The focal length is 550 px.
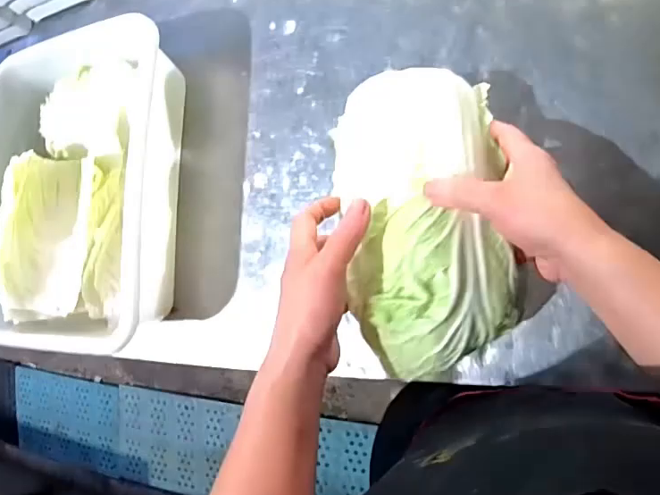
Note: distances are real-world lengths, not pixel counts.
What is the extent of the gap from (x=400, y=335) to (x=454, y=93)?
0.184 metres

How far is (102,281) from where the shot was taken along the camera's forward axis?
21.54 inches

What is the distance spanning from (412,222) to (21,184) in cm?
39.1

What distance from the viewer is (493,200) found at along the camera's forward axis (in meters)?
0.338

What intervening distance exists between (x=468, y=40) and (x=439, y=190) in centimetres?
21.2

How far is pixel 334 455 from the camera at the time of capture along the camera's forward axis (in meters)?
1.287

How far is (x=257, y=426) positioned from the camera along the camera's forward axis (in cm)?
34.0

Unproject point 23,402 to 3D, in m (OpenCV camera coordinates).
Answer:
(-1.054, 0.494, 1.616)

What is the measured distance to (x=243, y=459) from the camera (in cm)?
33.8

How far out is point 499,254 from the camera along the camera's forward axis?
0.397 meters

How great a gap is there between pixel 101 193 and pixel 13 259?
0.115m

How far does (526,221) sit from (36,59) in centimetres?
56.0

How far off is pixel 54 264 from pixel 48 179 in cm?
9.2

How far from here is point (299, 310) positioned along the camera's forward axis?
1.185ft

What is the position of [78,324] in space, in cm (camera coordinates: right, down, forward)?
(-27.3, 7.6, 54.9)

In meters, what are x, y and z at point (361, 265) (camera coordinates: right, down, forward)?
(0.022, 0.013, 0.392)

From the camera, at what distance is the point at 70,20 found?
67.8cm

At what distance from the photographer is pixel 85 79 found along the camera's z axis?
1.844 feet
